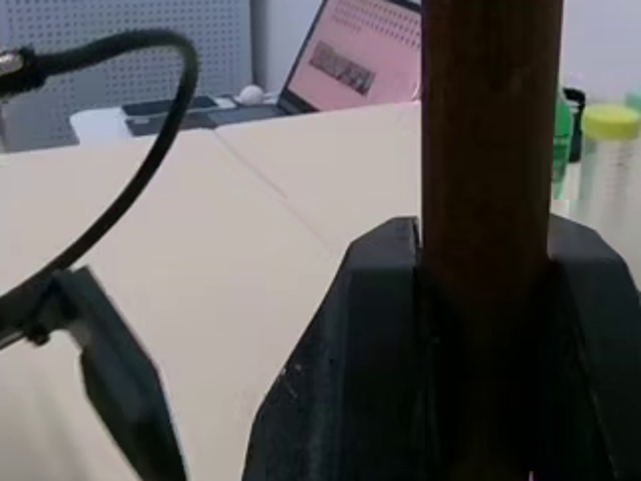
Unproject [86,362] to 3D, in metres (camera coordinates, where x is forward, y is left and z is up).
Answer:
(0.226, 0.064, -0.033)

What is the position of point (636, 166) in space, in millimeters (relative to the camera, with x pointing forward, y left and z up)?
(469, -194, 45)

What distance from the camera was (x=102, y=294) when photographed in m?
0.238

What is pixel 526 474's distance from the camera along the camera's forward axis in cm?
8.3

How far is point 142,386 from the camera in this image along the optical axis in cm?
21.2

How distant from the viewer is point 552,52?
0.221ft

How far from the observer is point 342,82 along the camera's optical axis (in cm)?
123.3

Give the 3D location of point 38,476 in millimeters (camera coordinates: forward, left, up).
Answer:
(345, 116, -97)

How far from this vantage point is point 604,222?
484 mm

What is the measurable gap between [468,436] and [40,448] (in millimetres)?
317

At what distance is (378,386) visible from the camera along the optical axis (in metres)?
0.064

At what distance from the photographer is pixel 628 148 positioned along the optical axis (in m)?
0.461

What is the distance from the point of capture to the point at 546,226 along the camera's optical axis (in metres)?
0.074

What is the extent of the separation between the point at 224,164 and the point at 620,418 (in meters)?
0.617
